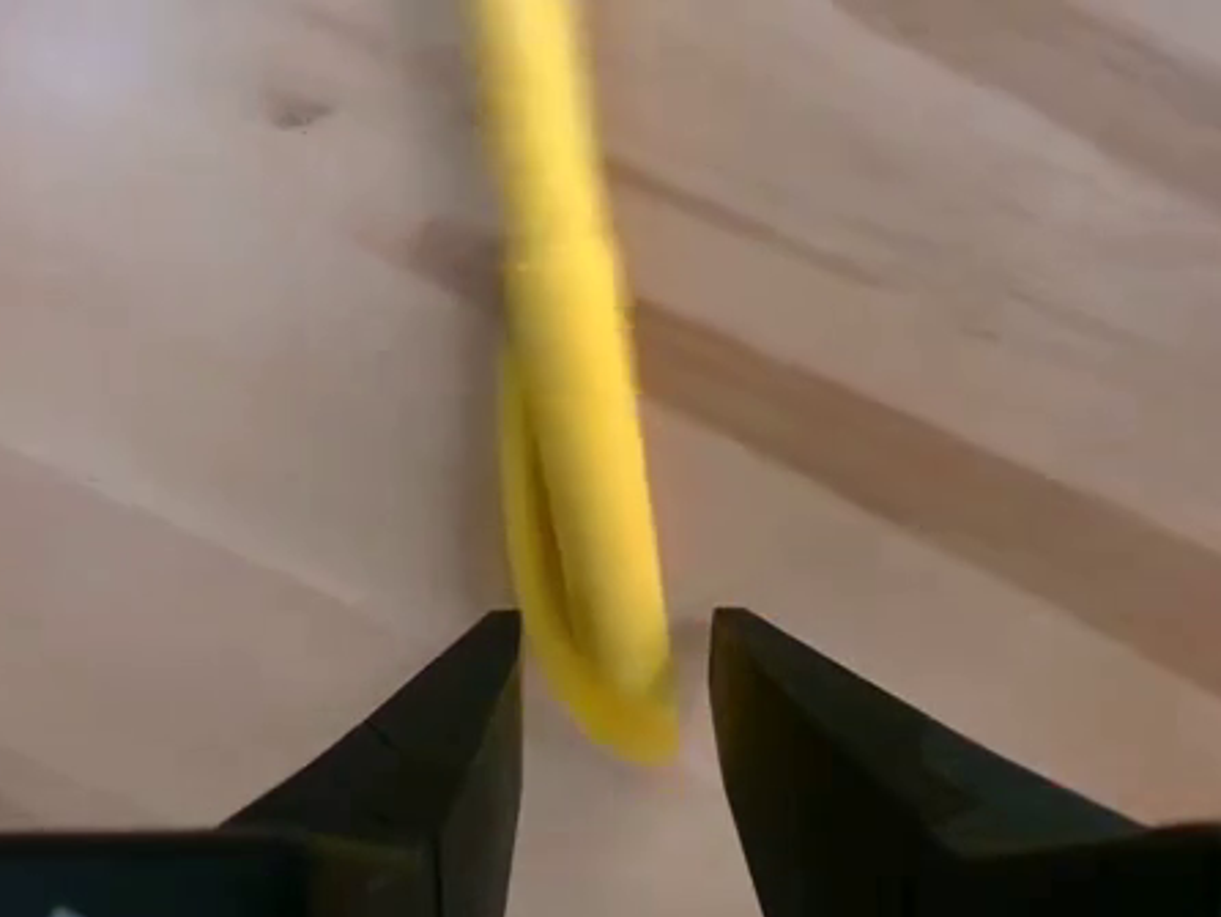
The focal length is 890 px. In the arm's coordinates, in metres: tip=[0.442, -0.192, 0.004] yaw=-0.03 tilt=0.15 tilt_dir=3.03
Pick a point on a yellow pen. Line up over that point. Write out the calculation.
Yellow pen: pixel (568, 357)
Spot straight below the gripper: (625, 643)
Error right in the image ~ -0.007 m
Error up in the image ~ 0.036 m
Image right, in the arm's axes = (cos(yaw), sin(yaw)) = (cos(-0.03), sin(-0.03)) = (1.000, -0.030)
Image up, in the arm's axes = (-sin(yaw), cos(yaw)) = (0.030, 1.000)
Move = error right * image right + error up * image up = -0.007 * (1.000, -0.030) + 0.036 * (0.030, 1.000) = (-0.006, 0.036) m
Goal = tip + move = (0.442, -0.192) + (-0.006, 0.036) = (0.436, -0.156) m
Length of the move = sqrt((-0.006)**2 + 0.036**2) = 0.036 m
Lined up before the move (within 0.02 m)? 0.036 >= 0.02, so no
